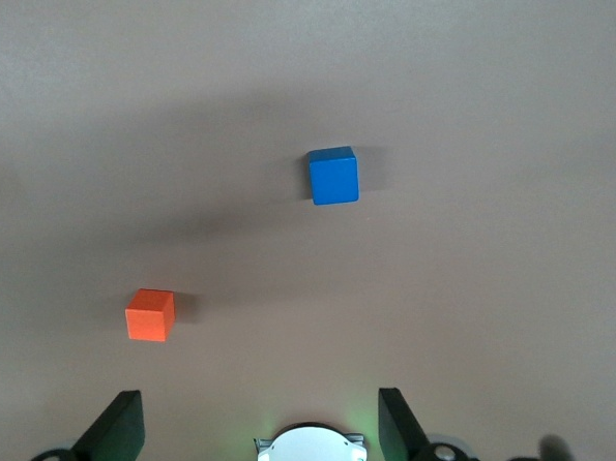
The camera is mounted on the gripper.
Input: Suppose the blue block located at (333, 165) stays put and the small orange-red matte cube located at (150, 312) is blown toward it. Would the small orange-red matte cube located at (150, 312) drift to the right in the photo?
A: yes
B: no
Output: A
Input: If the camera swivels sideways, in which direction, right or left, is the small orange-red matte cube located at (150, 312) lost before it is ever centred?
A: right
B: left
Output: A
